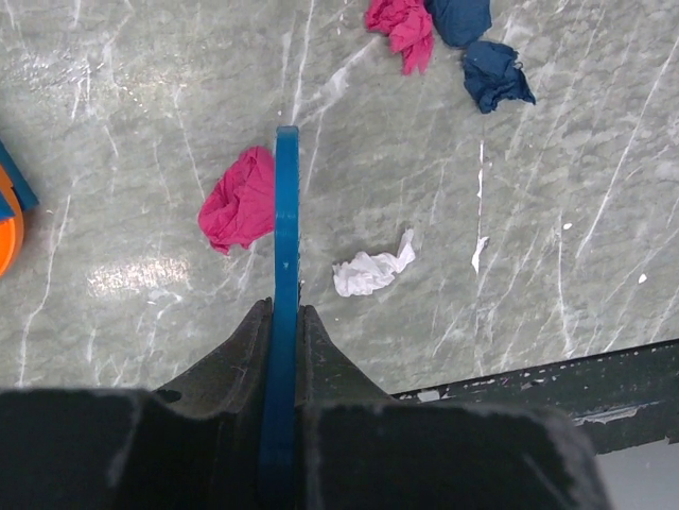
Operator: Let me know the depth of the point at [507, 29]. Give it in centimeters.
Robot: 34.3 centimeters
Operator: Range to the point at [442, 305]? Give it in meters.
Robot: 0.397 meters
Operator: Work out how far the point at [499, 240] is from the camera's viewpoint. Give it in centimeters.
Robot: 39.3 centimeters
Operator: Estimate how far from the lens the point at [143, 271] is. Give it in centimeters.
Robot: 32.2 centimeters
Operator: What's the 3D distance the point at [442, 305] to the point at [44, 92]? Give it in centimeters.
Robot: 33.3 centimeters
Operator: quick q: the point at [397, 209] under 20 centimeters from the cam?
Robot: No
